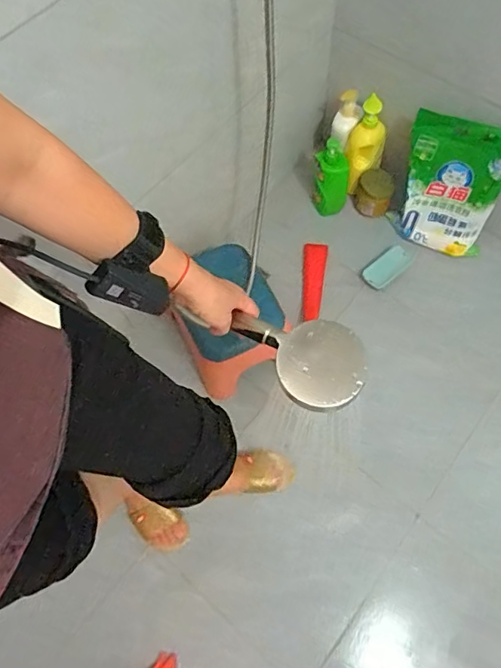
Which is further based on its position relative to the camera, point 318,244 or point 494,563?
point 318,244

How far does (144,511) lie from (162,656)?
271mm

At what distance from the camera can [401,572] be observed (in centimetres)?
102.1

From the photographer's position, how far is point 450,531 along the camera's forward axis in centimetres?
106.1

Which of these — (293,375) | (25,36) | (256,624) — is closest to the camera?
(293,375)

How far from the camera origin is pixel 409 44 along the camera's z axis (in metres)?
1.06

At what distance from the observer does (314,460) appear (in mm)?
1118

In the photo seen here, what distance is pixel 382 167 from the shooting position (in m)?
1.25

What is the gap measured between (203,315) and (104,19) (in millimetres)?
437

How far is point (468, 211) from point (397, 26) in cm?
45.0

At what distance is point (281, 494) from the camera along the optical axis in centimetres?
108.4

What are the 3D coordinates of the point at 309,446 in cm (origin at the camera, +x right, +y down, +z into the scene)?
(13.5, 25.3, 112.8)

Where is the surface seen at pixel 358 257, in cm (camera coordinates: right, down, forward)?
(28.8, -20.7, 129.9)

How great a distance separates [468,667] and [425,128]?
1118 millimetres

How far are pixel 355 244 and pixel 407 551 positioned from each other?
745 millimetres

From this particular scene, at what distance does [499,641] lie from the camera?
1001 mm

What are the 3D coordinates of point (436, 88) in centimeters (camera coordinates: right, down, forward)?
(43.3, -57.0, 110.3)

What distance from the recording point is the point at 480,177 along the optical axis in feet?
3.61

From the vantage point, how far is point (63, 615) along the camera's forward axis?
106.3cm

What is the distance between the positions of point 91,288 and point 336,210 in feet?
3.27

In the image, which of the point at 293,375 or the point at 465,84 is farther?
the point at 465,84

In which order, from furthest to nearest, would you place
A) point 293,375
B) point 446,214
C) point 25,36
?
point 446,214
point 25,36
point 293,375

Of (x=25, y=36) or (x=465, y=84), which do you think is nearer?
(x=25, y=36)
